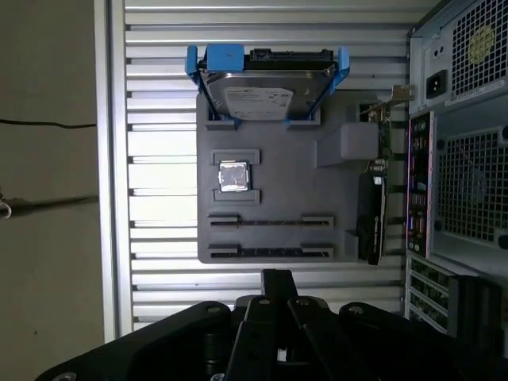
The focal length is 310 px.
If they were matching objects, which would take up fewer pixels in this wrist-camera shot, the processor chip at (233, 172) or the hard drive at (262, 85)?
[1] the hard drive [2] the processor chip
2
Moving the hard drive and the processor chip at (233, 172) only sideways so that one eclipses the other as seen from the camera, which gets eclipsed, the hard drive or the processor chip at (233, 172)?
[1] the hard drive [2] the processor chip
2
